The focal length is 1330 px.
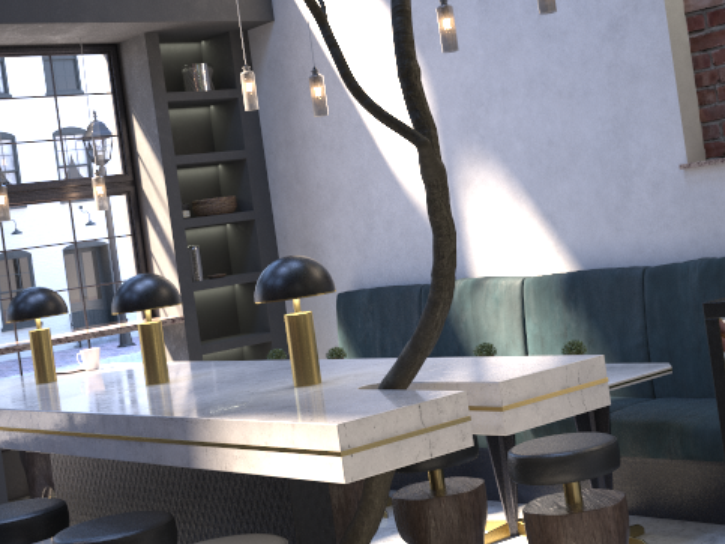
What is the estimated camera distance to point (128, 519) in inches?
167

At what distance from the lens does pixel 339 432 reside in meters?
3.37

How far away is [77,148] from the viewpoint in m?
9.00

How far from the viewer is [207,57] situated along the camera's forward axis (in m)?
9.52

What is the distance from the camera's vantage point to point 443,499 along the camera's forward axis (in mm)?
4787

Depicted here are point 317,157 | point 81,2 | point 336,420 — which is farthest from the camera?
point 317,157

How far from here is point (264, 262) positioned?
9.33 m

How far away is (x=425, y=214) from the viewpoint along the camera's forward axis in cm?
806

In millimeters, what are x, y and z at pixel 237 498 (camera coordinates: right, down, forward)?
(-419, 765, 4626)

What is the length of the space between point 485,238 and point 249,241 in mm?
2286

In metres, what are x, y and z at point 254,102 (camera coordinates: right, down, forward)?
(-0.62, -0.97, 7.67)

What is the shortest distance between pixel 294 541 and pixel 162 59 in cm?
567

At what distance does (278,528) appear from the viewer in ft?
14.6

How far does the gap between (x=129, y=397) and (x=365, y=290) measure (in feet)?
12.3

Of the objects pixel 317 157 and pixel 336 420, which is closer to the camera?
pixel 336 420

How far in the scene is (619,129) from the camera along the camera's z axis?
6736mm

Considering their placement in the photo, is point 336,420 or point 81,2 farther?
point 81,2

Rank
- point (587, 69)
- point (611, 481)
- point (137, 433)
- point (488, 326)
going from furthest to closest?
point (488, 326)
point (587, 69)
point (611, 481)
point (137, 433)

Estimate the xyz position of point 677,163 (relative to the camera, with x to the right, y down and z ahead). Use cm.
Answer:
(156, -54, 646)

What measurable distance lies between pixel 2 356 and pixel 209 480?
4241 mm

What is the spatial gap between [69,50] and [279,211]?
1.76 meters

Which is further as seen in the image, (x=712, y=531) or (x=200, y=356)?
(x=200, y=356)

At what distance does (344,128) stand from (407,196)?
2.42 ft
